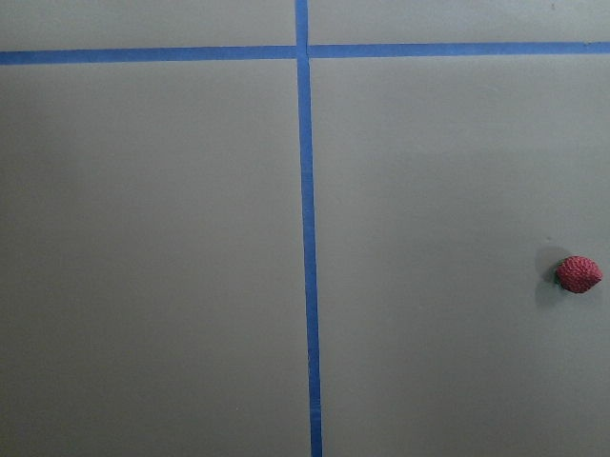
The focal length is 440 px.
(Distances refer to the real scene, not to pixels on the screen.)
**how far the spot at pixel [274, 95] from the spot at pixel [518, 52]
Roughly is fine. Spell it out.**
two hundred millimetres

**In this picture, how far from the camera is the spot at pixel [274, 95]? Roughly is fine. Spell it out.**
three hundred forty-nine millimetres

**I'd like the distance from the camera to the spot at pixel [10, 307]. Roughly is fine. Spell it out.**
three hundred fifty-three millimetres

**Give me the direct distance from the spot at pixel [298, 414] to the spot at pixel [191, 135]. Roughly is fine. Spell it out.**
two hundred fifty millimetres

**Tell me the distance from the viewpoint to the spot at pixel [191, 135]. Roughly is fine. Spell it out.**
three hundred forty-eight millimetres

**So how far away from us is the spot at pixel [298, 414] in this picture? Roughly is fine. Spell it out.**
three hundred eighty-one millimetres

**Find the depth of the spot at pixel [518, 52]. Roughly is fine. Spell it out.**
three hundred fifty-eight millimetres

